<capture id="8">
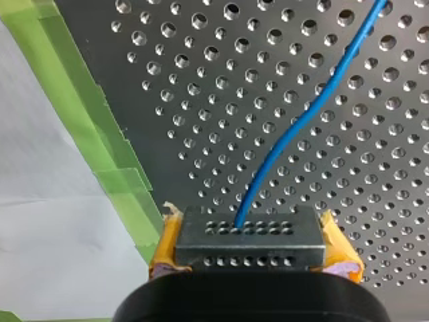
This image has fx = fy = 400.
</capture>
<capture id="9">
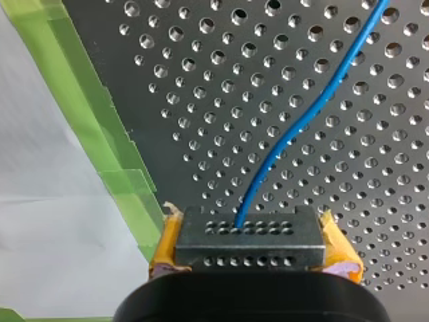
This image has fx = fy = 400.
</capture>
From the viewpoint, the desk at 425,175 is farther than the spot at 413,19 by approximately 6.2cm.
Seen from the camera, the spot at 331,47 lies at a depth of 23.6cm.
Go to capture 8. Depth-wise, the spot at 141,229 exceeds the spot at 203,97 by 10.1cm.
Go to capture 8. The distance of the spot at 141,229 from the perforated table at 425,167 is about 24.3cm.
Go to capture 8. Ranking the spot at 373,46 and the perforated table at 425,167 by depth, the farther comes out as the perforated table at 425,167.
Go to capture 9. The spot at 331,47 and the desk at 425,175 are 11.9cm apart.
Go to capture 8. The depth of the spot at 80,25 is 25.5cm.
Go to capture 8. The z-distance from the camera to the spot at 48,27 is 26.0cm.
